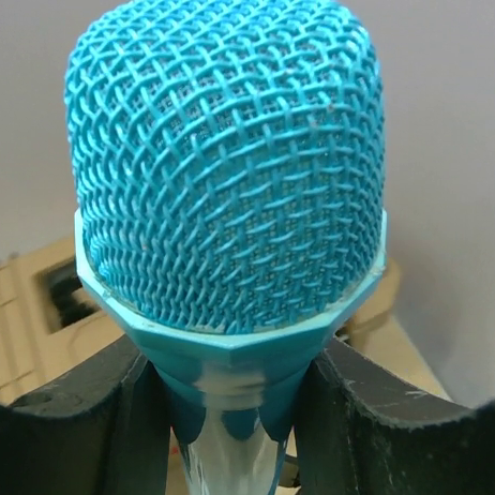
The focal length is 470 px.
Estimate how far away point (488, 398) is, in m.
0.518
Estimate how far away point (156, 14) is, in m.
0.068
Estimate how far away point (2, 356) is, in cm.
39.0
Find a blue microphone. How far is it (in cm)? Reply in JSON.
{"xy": [223, 87], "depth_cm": 6.1}
